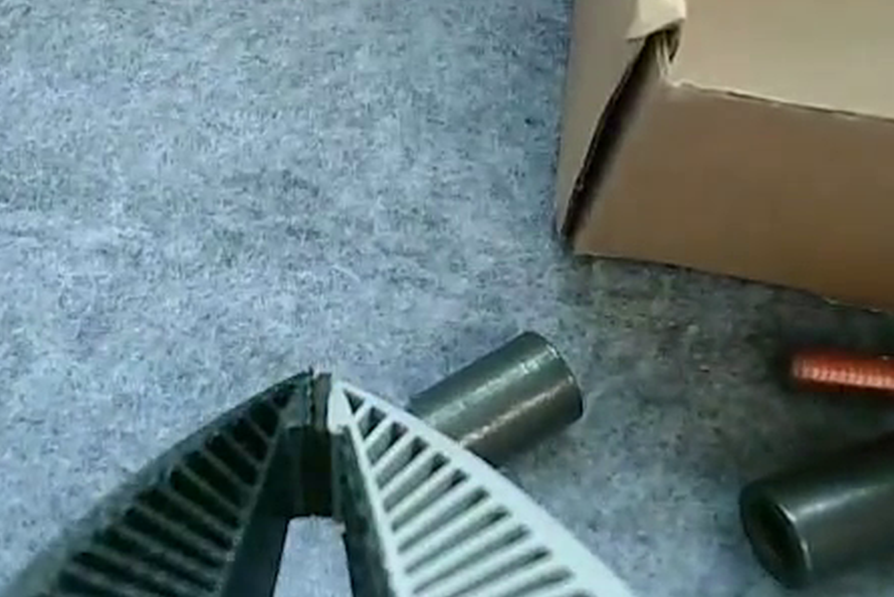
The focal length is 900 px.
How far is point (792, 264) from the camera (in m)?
0.158
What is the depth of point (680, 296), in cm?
17.1
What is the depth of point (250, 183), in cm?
18.3
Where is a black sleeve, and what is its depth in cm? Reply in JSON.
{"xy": [503, 394], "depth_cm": 14.9}
